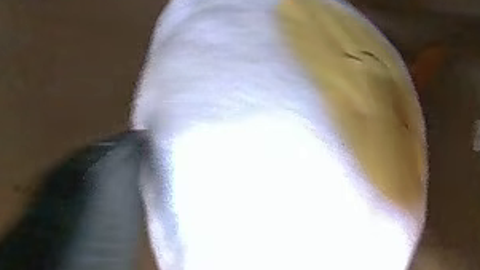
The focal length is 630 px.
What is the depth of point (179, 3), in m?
0.133
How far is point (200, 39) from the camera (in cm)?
11.5
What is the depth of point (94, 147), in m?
0.090
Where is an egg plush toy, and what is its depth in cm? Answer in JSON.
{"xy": [276, 106], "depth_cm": 9.8}
